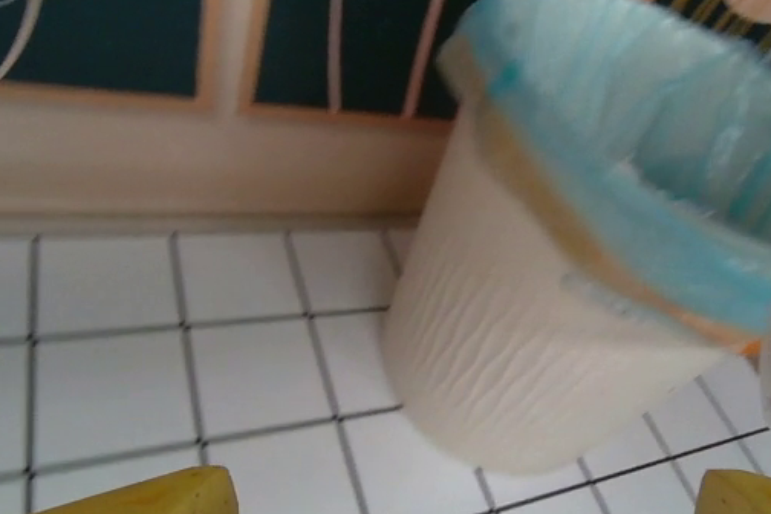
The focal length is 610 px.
would the bin be more than 6 inches across Yes
How long is the bin from one end to the other? 14.8 inches
closest to cam between the bin and the light blue bag? The bin
